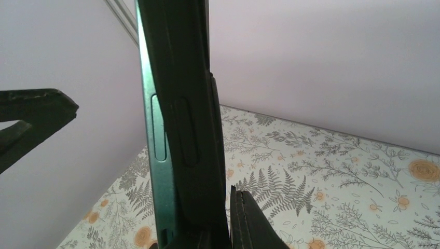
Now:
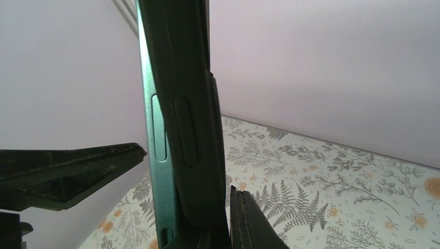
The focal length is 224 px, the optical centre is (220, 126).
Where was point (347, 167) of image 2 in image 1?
[334, 152]
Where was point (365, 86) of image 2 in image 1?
[352, 68]
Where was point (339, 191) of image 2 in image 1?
[326, 176]
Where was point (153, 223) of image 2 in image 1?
[140, 213]
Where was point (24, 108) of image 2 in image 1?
out of view
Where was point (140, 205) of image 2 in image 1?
[126, 194]
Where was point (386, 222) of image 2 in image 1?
[370, 204]
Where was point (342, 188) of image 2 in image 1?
[328, 172]
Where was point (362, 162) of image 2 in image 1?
[349, 146]
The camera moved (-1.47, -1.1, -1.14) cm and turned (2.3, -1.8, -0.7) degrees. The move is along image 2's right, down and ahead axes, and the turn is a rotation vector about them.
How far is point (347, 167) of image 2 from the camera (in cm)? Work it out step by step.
Match in image 1: (334, 152)
Lens distortion: small
Without the rotation = (334, 152) rotated by (-2.3, 1.8, 0.7) degrees = (343, 163)
Disparity in x = 343 - 347 = -4 px, too small to triangulate
Estimated depth: about 42.9 cm
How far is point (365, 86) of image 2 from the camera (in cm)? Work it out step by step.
Match in image 1: (352, 68)
Lens distortion: small
Without the rotation = (352, 68) rotated by (-2.3, 1.8, 0.7) degrees = (361, 78)
Disparity in y = 78 - 86 = -8 px, too small to triangulate
Estimated depth: about 34.1 cm
